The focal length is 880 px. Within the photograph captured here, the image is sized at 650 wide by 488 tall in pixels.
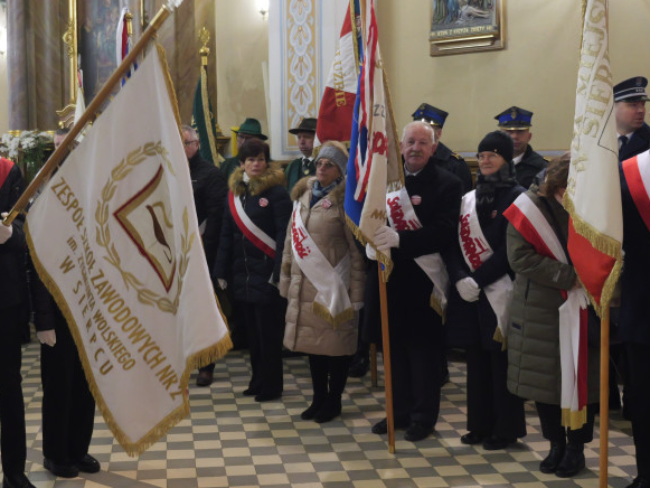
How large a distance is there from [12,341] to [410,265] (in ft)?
7.15

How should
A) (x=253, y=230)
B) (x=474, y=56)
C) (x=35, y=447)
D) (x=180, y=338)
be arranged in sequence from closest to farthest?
(x=180, y=338) < (x=35, y=447) < (x=253, y=230) < (x=474, y=56)

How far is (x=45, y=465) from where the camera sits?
175 inches

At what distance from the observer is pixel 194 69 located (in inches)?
352

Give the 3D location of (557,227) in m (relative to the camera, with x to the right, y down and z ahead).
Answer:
(1.10, -0.08, 4.28)

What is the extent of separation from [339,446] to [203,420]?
3.26ft

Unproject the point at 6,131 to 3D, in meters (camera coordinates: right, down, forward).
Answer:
(-4.40, -1.55, 11.73)

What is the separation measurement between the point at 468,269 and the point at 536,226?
70 centimetres

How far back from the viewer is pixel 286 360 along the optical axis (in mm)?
7141

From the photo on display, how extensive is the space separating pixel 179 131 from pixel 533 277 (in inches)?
75.3

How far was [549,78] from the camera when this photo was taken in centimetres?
735

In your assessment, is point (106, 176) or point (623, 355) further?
point (623, 355)

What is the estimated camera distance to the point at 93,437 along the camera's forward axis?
5.05 m

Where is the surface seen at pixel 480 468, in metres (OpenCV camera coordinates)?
(0.78, 1.14, 4.58)

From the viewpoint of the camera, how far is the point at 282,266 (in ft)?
17.5

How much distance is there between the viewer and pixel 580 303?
13.8 ft

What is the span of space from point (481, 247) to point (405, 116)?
11.9 ft

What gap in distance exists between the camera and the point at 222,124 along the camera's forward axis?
9.23 m

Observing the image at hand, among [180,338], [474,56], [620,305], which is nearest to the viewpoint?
[180,338]

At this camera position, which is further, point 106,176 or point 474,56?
point 474,56

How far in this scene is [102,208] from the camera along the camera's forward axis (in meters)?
3.29

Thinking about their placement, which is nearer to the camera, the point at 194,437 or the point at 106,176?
the point at 106,176

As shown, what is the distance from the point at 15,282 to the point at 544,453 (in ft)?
9.42
